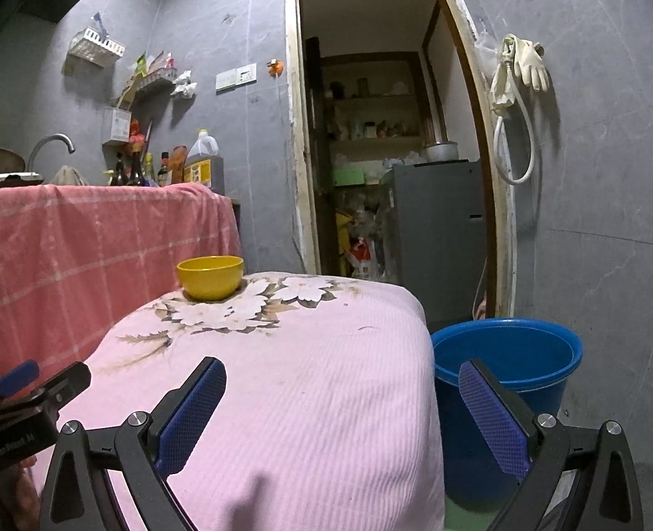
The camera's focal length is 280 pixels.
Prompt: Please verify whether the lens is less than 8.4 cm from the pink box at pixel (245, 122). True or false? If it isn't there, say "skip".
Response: skip

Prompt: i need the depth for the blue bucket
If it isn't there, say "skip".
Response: approximately 42.5 cm

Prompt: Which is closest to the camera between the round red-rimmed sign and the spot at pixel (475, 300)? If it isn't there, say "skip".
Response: skip

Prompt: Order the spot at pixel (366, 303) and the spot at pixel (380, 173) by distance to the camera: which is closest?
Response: the spot at pixel (366, 303)

